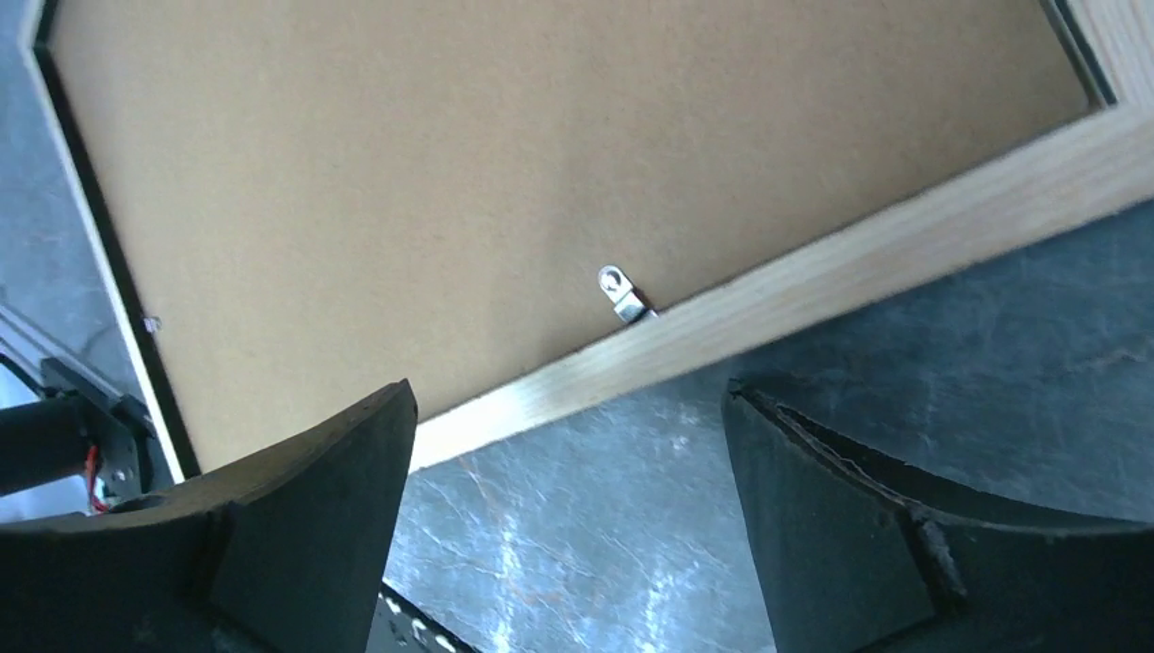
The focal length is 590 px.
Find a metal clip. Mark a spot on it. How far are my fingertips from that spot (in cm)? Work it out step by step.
Where the fingertips would meet: pixel (567, 394), depth ≈ 15.0 cm
Metal clip: pixel (630, 306), depth ≈ 16.2 cm
Ahead = object depth - fingertip depth = 16.2 - 15.0 = 1.2 cm
Right of the fingertips ≈ 1.7 cm
Down from the fingertips ≈ -2.3 cm
Straight-line distance = √(ahead² + right² + down²) = √(1.2² + 1.7² + (-2.3)²) = 3.1 cm
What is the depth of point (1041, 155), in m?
0.10
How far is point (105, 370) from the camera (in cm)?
43.9
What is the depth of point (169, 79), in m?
0.29
